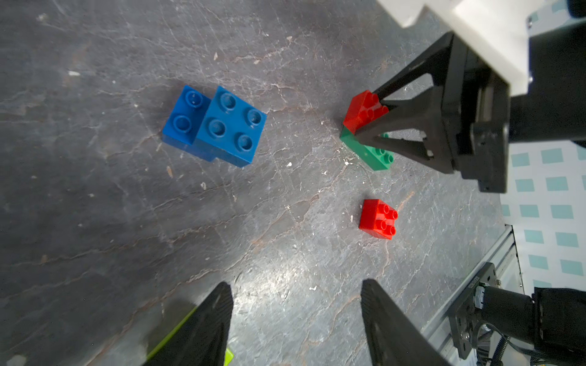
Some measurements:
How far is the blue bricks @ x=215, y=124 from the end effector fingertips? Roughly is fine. 9 cm
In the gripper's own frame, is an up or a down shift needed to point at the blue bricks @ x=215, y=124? up
